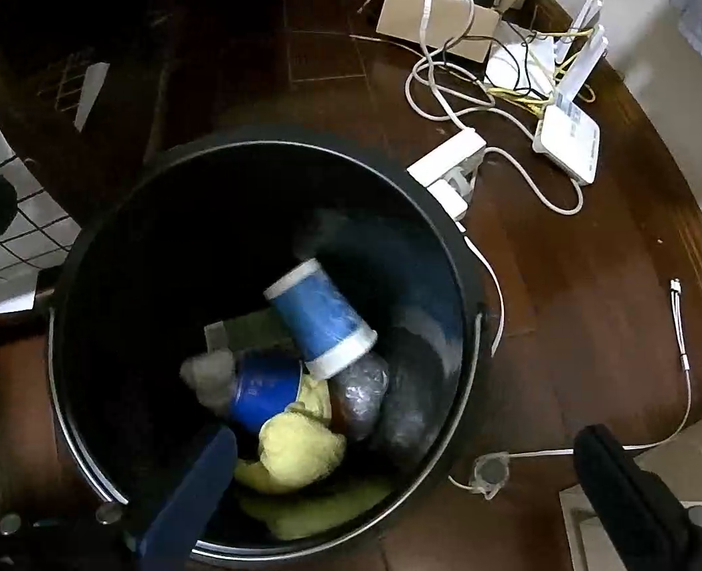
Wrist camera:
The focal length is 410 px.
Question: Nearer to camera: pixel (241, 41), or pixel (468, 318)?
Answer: It looks like pixel (468, 318) is nearer.

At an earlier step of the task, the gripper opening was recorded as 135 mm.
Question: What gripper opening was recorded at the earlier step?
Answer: The recorded gripper opening was 135 mm.

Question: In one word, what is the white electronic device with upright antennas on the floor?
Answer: Router

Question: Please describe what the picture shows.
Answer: The picture shows a view down into a dark, round container holding blue, yellow and other items, standing on a dark wooden floor near white cables and an electronic device, with dark gripper fingers at the lower edge.

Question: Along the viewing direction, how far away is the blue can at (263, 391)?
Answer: Around 31.3cm.

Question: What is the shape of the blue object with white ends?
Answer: Cylindrical

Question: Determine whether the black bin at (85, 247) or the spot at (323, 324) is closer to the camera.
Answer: The closer one is the black bin.

